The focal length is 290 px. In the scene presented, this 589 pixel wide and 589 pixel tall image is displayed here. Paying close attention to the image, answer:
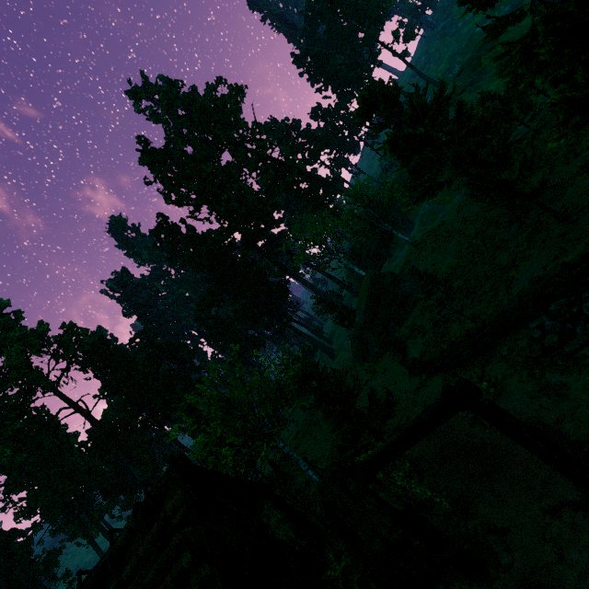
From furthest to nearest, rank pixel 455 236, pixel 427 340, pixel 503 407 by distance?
pixel 455 236
pixel 427 340
pixel 503 407

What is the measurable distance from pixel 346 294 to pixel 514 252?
5345 cm

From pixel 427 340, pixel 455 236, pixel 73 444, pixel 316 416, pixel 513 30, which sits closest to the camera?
pixel 427 340

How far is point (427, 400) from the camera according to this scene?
15008 mm

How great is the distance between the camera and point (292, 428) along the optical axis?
42156mm

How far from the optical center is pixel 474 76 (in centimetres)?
5019

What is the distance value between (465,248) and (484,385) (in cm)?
1704

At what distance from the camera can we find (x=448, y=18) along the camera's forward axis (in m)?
70.4

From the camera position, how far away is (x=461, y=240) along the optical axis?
25.4 metres

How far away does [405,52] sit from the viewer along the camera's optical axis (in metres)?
63.7

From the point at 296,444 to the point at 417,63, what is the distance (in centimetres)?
9742

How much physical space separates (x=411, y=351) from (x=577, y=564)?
15.5 metres

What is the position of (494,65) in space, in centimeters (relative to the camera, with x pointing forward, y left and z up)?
(4916, -3341, 3817)

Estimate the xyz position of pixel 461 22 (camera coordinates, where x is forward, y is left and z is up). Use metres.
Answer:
(65.56, -37.19, 60.54)

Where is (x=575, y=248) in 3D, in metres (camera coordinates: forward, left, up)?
(11.55, -11.02, 1.79)

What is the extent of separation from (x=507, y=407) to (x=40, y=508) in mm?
66505

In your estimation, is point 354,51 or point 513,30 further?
point 354,51

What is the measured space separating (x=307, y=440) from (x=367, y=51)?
72612 millimetres

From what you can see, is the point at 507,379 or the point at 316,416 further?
the point at 316,416

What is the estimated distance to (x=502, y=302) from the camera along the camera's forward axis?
555 inches

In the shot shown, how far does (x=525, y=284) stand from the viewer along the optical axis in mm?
12688

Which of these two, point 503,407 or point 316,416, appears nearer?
point 503,407

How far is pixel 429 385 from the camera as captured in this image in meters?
15.6
